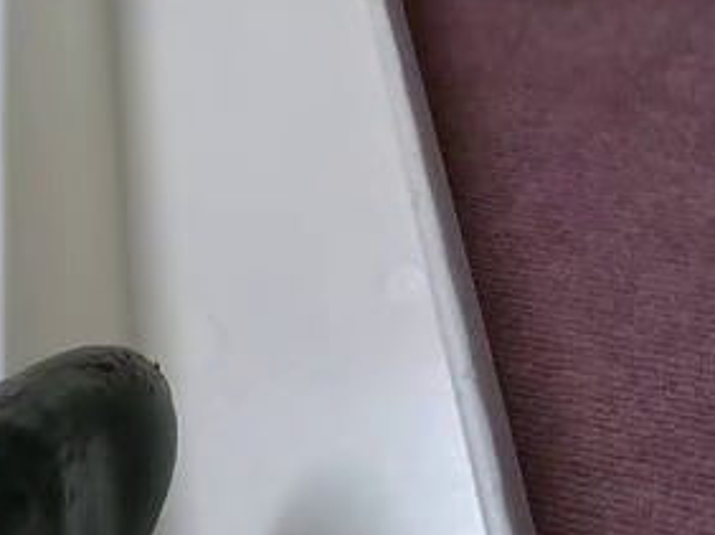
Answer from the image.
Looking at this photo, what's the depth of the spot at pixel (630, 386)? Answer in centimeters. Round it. Roughly 14 cm.
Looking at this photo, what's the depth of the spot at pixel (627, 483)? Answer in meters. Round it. The depth is 0.14 m.
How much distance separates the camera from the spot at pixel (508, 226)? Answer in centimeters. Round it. 16 cm from the camera.
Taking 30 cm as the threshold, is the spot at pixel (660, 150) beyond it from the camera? no
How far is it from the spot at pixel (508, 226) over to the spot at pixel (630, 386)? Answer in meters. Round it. About 0.03 m.
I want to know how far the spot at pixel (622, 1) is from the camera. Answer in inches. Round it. The spot at pixel (622, 1) sits about 7 in away.
